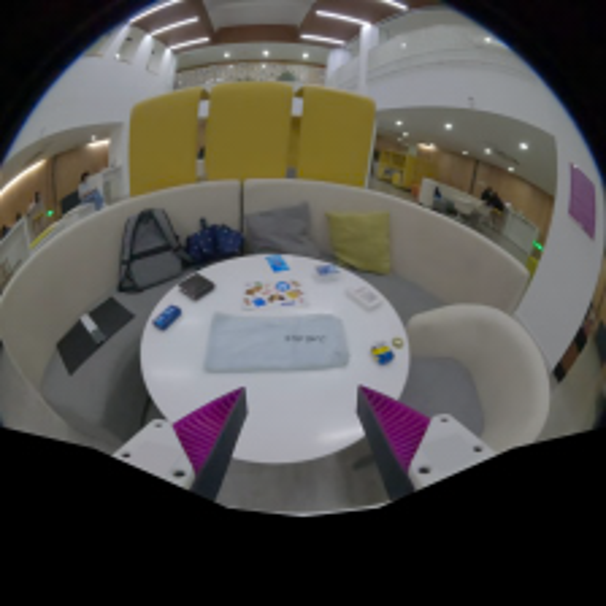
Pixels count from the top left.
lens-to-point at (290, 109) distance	46.8 in
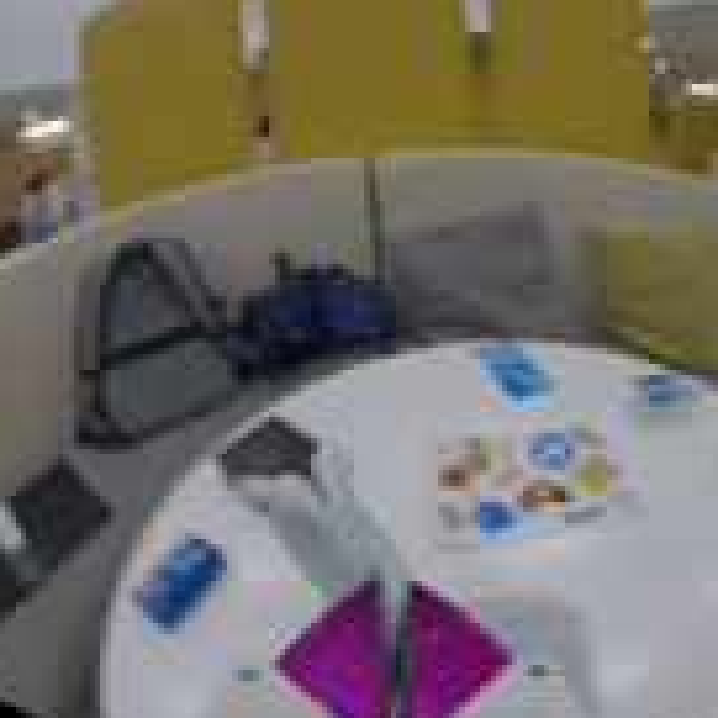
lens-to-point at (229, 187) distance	44.1 in
